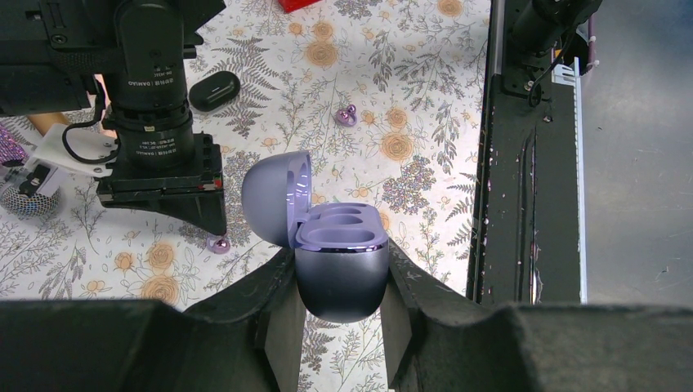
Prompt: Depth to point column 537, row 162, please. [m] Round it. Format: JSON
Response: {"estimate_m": 0.46}

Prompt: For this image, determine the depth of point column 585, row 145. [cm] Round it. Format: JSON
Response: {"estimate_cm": 48}

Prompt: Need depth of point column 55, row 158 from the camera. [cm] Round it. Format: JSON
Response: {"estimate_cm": 28}

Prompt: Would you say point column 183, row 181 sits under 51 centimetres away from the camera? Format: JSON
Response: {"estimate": true}

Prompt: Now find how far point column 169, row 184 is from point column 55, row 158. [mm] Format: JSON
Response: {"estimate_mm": 86}

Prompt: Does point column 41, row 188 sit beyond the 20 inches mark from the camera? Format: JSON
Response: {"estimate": false}

